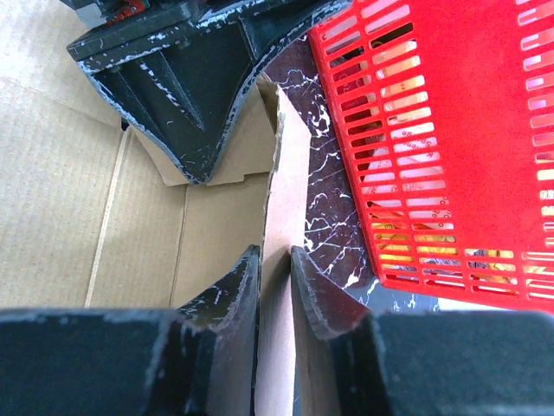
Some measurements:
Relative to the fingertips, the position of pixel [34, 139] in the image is higher.
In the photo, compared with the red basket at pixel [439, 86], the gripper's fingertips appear lower.
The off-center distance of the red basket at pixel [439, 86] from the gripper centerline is 0.147 metres right.
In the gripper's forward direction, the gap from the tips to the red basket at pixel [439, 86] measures 0.203 metres.
